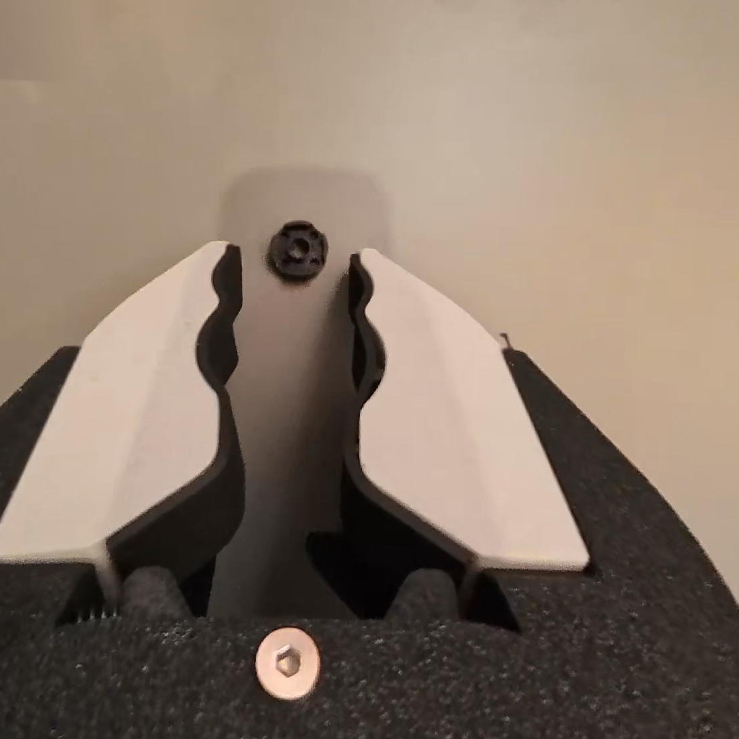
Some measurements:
The surface at (15,562) or the surface at (324,196): which one is farther away from the camera?

The surface at (324,196)

What's the distance from my viewpoint to the surface at (486,298) in millimetres?

153 mm

Length of the straight line joining the surface at (486,298) and the surface at (15,562) in millimetres?

126 mm

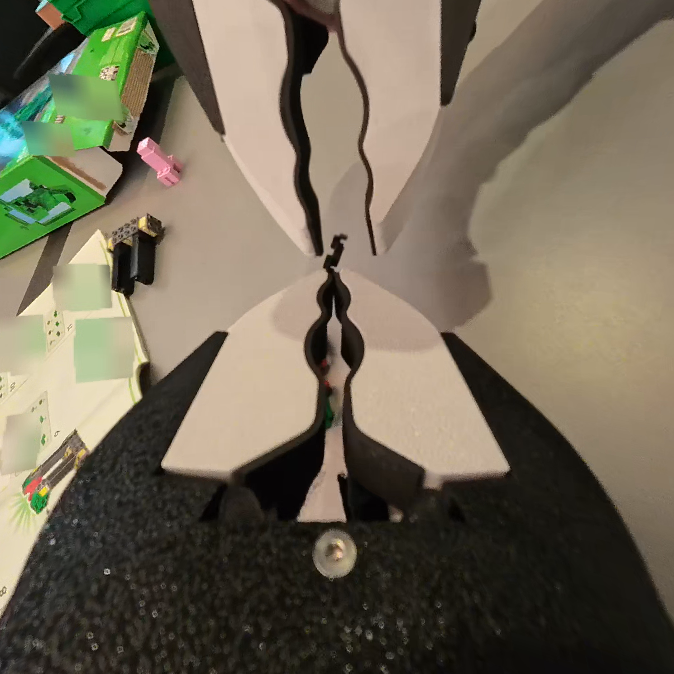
The surface at (50,386) or the surface at (470,254): which one is farther away from the camera?

The surface at (50,386)

What's the distance from my viewpoint to the surface at (102,168) in millimetres?

373 mm

Length of the straight line joining the surface at (57,431) and the surface at (29,214) in millimetres?

279 mm

